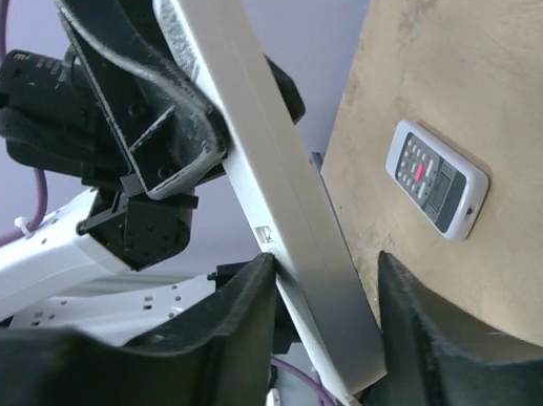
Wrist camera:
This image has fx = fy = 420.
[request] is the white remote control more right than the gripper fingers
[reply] Yes
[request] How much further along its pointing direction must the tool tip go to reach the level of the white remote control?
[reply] Still 131 mm.
